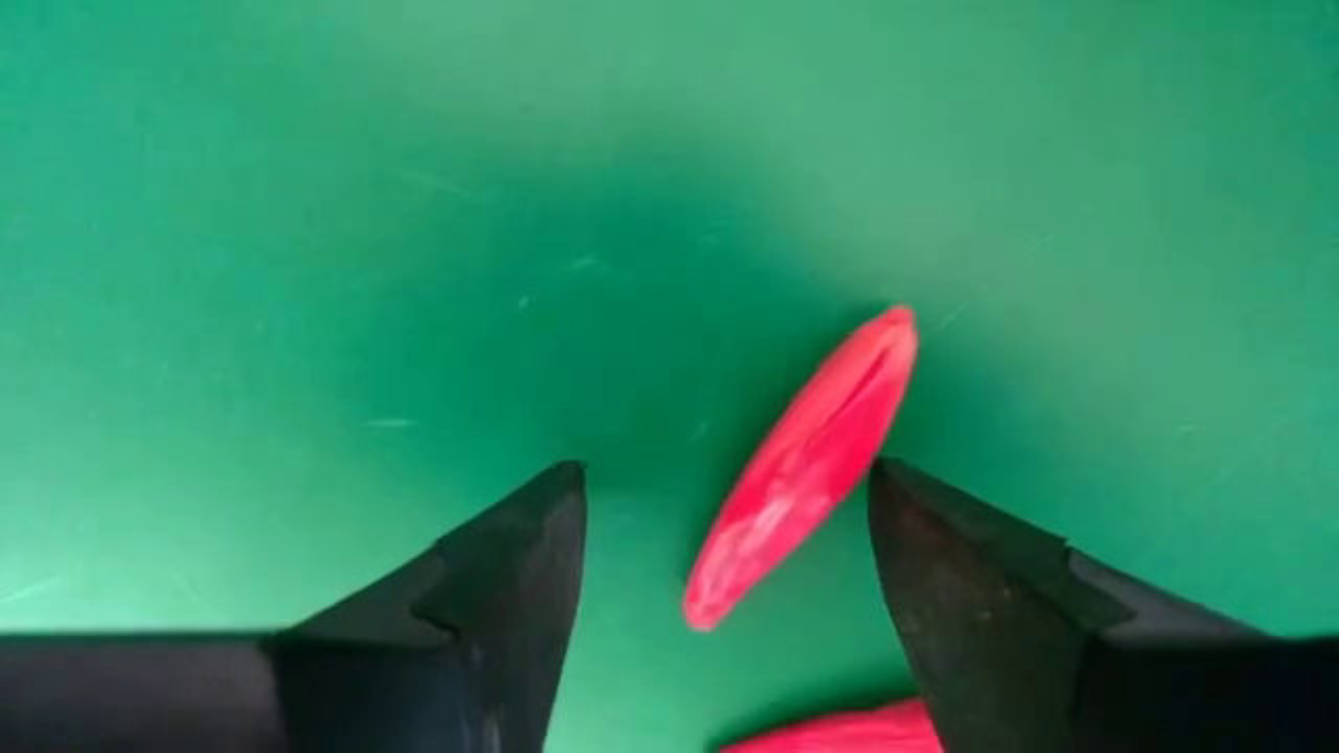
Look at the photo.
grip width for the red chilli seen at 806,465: 1.7 cm
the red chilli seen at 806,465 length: 6.5 cm
